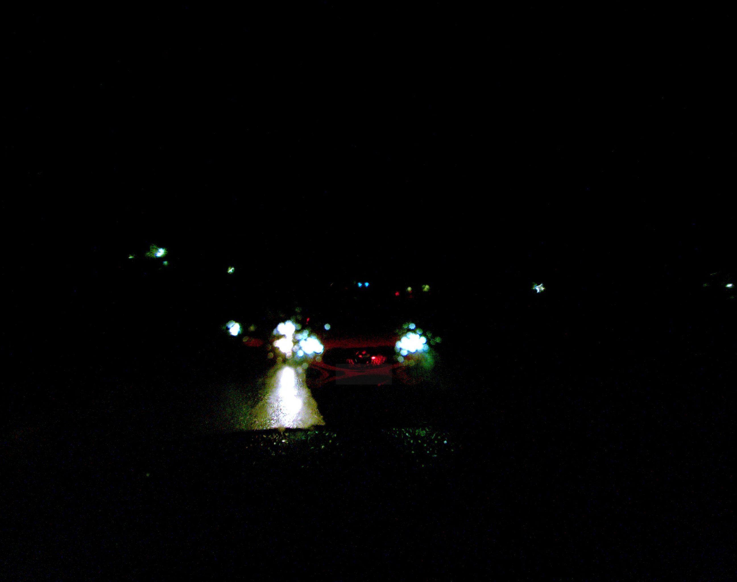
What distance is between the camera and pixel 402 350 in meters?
3.48

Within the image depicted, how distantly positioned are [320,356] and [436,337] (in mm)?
6371

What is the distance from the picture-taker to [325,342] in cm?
369

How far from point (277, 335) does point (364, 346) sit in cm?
314

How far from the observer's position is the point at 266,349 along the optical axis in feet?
18.7

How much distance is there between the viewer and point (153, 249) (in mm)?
59223

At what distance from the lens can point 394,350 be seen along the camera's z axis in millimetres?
3404

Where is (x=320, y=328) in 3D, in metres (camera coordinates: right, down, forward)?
(-0.83, 0.58, 4.36)

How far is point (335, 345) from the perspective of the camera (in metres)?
3.52

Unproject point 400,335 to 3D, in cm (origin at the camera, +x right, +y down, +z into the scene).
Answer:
(46, 63, 395)

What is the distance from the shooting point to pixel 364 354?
329 cm

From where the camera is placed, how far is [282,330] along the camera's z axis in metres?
5.93

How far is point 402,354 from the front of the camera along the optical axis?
3361 mm

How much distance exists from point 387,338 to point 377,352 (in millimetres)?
467

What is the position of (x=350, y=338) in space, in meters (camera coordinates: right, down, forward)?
(-0.29, 0.63, 3.72)
